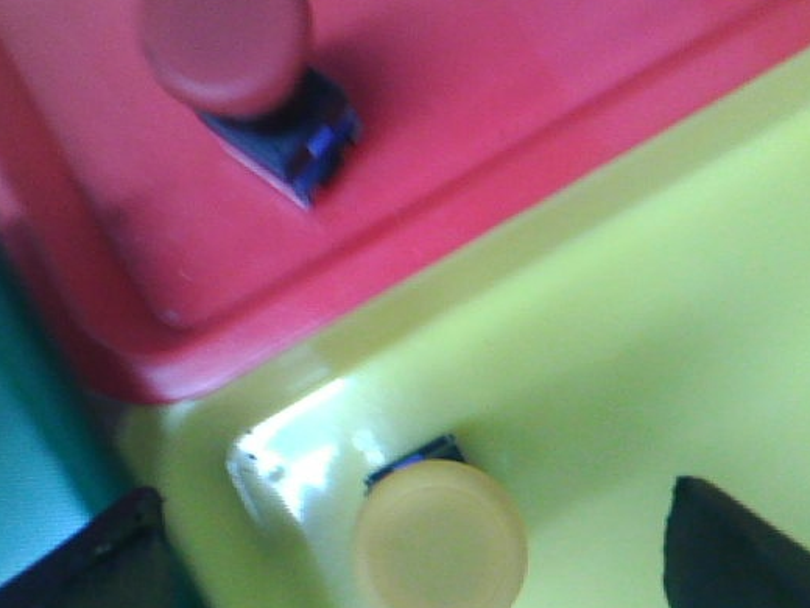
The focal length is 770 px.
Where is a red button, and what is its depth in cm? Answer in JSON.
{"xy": [226, 39], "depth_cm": 17.2}
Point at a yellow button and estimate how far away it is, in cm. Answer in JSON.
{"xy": [441, 533], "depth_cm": 16.6}
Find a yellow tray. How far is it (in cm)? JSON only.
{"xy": [701, 312], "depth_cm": 24.2}
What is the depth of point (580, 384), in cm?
24.1
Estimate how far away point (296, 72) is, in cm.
17.5
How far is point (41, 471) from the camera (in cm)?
17.5
